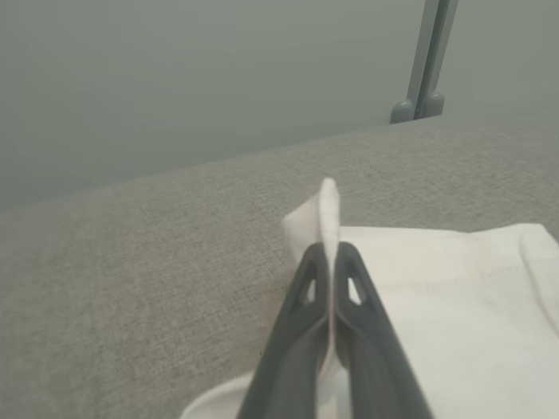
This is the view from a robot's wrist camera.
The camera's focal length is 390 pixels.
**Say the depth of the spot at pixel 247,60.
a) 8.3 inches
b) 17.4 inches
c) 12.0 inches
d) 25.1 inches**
b) 17.4 inches

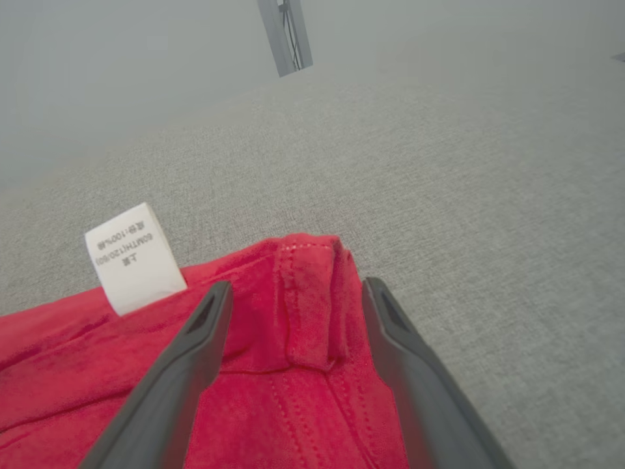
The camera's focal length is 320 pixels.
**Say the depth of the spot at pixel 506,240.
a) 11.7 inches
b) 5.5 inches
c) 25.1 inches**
b) 5.5 inches

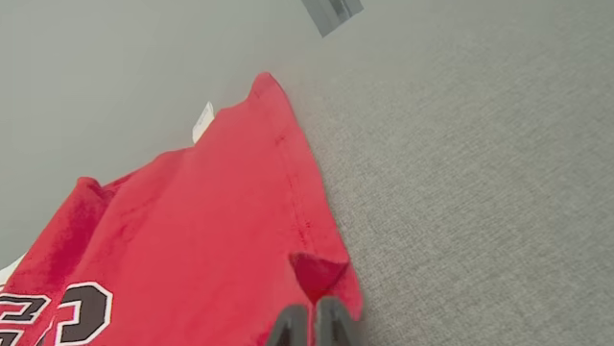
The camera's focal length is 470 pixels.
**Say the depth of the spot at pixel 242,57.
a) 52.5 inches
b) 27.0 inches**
b) 27.0 inches

